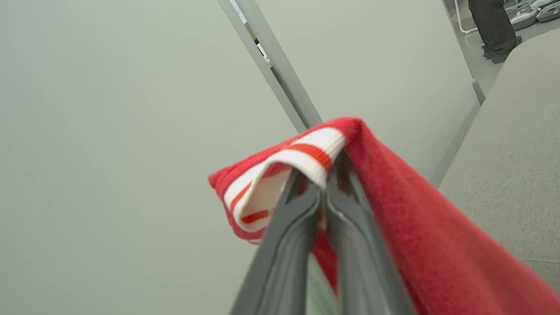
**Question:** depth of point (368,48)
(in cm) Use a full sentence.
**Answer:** Point (368,48) lies at roughly 93.8 centimetres from the camera.

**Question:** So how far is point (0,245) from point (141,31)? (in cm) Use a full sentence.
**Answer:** Measured point to point, point (0,245) and point (141,31) are 39.2 centimetres apart.

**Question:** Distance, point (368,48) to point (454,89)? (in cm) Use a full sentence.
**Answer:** Going straight from point (368,48) to point (454,89) covers 51.2 centimetres.

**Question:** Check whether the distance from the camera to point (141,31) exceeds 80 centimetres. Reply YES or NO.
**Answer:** NO

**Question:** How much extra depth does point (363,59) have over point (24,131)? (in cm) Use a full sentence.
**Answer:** The difference in camera distance, point (363,59) minus point (24,131), is 44.8 centimetres.

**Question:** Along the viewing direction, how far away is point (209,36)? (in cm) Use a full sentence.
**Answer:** Point (209,36) has a depth from the camera of 65.6 centimetres.

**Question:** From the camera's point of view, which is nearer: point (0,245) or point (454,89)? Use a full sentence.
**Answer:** In the comparison between point (0,245) and point (454,89), the closer to the camera is point (0,245).

